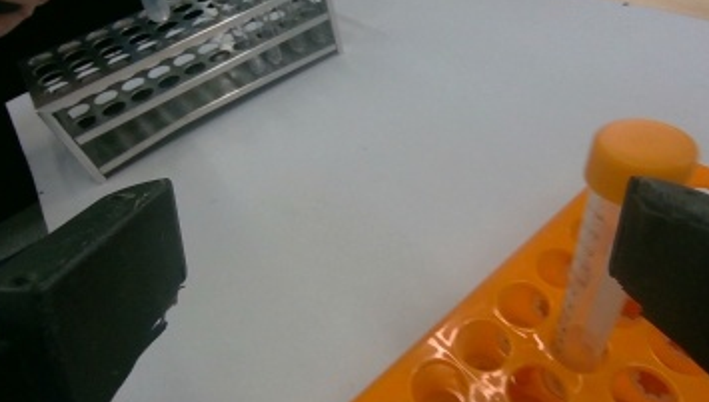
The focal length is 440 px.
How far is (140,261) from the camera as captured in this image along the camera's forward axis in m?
0.07

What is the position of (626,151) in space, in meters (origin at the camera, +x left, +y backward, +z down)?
(-0.059, -0.093, -0.011)

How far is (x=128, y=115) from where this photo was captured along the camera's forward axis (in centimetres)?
33.3

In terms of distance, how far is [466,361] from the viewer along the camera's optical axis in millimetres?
152

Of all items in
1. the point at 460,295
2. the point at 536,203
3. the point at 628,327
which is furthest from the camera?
the point at 536,203

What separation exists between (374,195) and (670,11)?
1.163 feet

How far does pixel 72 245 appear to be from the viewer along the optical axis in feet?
0.21

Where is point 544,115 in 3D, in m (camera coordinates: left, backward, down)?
(-0.135, -0.303, -0.061)

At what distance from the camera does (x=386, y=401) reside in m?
0.15

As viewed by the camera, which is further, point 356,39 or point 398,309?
point 356,39

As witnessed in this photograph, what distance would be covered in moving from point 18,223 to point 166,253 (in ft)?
4.91

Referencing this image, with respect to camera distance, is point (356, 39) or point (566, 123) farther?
point (356, 39)

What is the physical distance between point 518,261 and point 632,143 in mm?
88

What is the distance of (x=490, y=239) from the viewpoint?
0.792 ft

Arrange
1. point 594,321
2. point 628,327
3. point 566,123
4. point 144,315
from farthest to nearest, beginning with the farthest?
point 566,123
point 628,327
point 594,321
point 144,315

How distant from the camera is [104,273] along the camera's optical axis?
0.217 ft

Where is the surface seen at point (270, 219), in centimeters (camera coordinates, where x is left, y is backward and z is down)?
(5.4, -28.4, 1.2)

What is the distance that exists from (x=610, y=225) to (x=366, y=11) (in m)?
0.43

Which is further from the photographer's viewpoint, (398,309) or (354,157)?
(354,157)

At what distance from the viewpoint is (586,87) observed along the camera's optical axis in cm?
31.5

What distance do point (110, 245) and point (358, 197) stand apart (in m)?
0.22

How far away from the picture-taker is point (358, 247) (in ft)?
0.84

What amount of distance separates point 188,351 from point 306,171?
0.14 m
